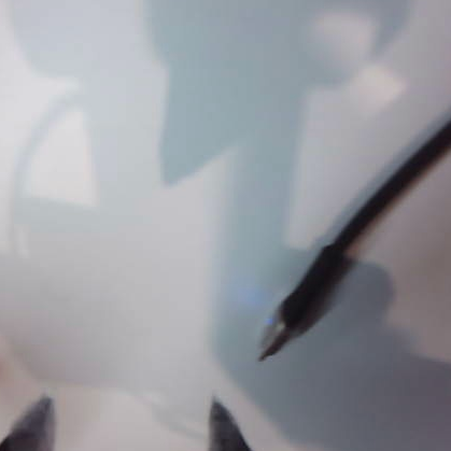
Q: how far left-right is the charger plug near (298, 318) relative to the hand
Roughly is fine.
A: 0.04 m to the right.
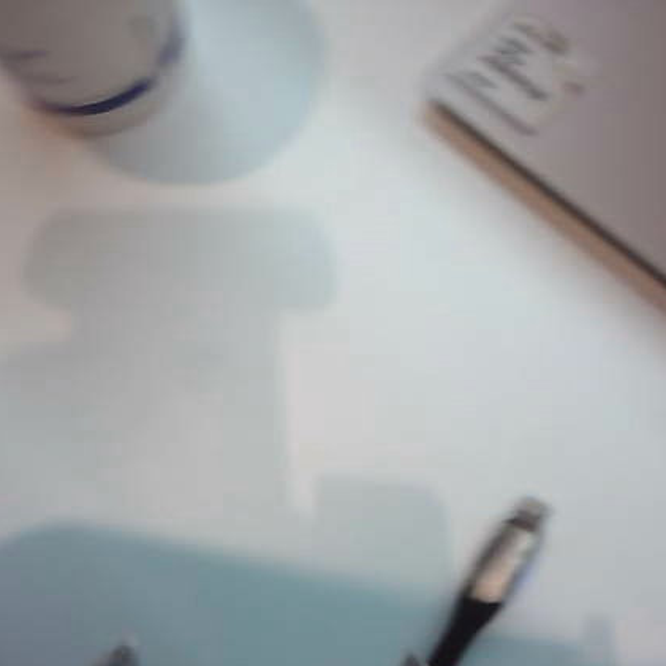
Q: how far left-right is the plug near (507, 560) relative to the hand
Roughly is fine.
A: 0.05 m to the right.
